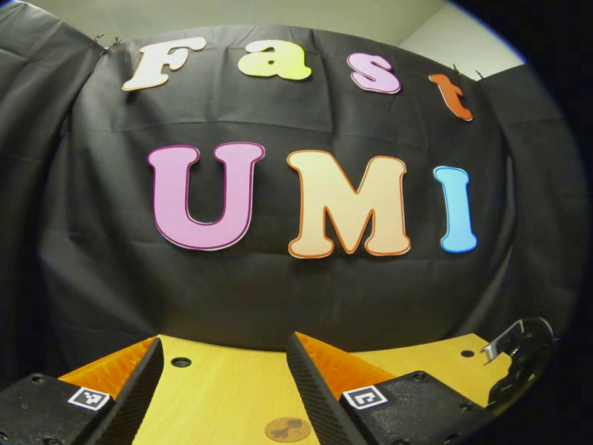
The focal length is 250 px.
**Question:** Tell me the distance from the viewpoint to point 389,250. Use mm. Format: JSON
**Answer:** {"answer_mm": 630}

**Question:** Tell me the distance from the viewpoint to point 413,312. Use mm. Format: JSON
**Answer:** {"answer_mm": 616}

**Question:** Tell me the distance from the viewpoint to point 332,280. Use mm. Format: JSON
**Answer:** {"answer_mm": 613}

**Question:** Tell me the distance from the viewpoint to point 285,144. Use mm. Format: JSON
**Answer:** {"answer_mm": 612}

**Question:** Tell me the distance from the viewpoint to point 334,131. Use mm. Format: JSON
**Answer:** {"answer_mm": 648}

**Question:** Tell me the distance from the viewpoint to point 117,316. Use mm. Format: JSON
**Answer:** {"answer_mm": 503}

